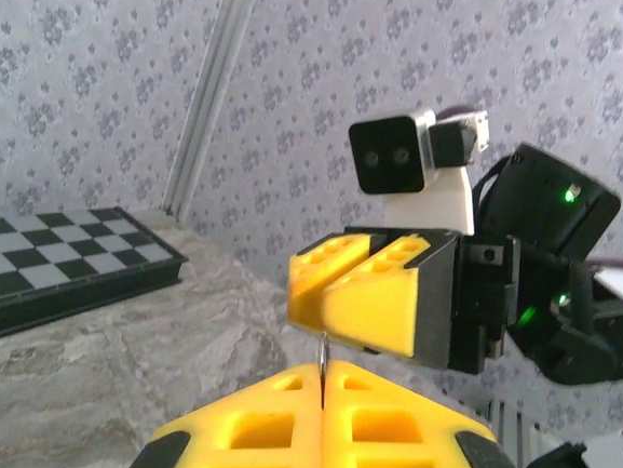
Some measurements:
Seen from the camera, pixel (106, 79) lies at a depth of 0.659 m.
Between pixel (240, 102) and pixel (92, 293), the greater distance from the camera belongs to pixel (240, 102).
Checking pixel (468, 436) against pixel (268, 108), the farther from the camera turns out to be pixel (268, 108).
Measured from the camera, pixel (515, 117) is 0.642 m away.
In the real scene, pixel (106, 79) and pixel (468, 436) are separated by 0.741 m, point to point.
